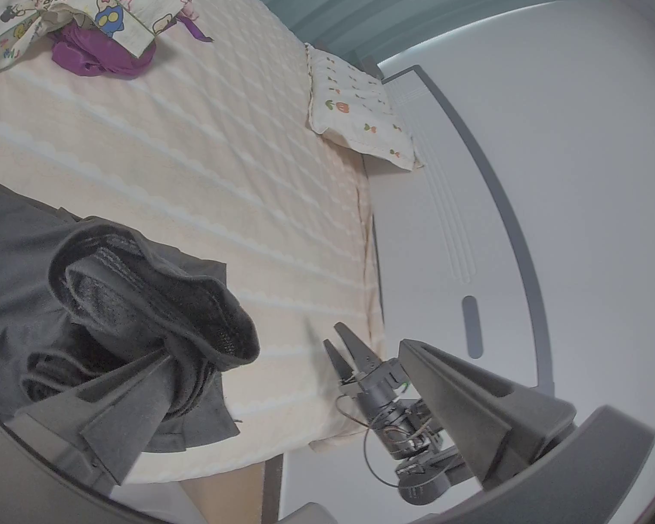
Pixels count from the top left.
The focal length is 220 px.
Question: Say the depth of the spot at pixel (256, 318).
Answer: 12.0 inches

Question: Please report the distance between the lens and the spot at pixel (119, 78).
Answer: 6.1 inches

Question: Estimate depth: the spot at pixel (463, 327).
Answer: 21.1 inches

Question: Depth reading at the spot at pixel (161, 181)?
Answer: 8.4 inches

